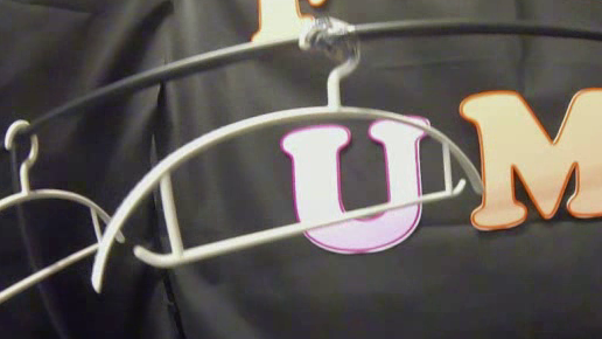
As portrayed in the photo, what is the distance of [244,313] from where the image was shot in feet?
2.537

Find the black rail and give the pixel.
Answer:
[511, 32]

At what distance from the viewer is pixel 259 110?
0.756m

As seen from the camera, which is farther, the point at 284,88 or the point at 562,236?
the point at 284,88

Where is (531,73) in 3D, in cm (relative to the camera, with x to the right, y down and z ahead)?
(41.7, -23.3, 60.2)

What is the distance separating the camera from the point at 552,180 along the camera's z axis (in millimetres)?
574

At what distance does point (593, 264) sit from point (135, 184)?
3.263ft

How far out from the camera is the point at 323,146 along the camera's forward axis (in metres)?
0.737

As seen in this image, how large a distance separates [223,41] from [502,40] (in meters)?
0.574

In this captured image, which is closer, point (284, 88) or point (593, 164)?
point (593, 164)

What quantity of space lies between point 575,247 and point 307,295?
55.6cm

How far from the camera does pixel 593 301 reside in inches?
20.22

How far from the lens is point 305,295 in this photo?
725 mm

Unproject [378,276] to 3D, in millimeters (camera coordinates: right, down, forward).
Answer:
(143, 231, 674)

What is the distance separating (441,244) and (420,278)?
0.085 meters

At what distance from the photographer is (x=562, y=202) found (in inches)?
22.45

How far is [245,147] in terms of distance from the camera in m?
0.771
